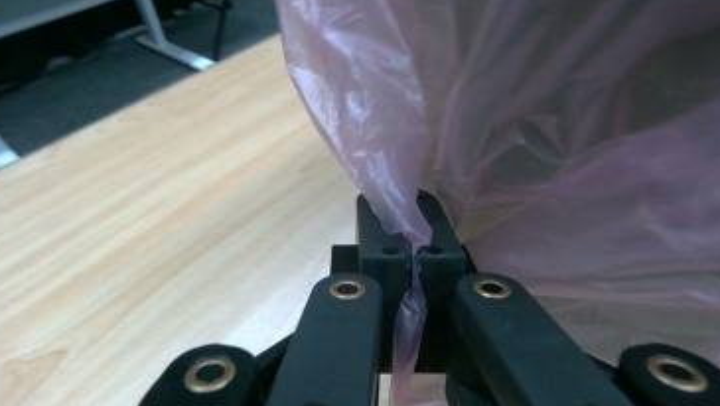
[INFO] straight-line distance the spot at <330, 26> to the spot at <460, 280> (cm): 7.9
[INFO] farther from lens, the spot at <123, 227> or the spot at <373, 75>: spot at <123, 227>
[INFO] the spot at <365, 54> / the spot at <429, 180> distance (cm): 4.0
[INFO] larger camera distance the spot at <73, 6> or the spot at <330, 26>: spot at <73, 6>
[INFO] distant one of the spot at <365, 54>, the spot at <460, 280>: spot at <365, 54>
